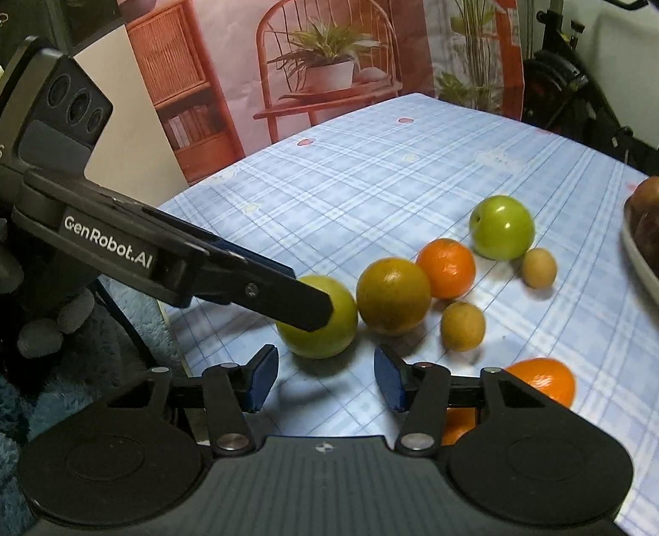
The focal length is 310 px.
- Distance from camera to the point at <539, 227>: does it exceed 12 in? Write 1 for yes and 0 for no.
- 0
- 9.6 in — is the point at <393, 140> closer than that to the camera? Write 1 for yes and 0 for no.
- 0
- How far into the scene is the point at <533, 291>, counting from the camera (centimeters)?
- 17.7 cm
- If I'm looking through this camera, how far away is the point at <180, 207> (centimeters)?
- 37.2 cm
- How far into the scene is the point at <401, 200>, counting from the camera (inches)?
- 11.0 in
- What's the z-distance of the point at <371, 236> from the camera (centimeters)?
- 24.8 cm
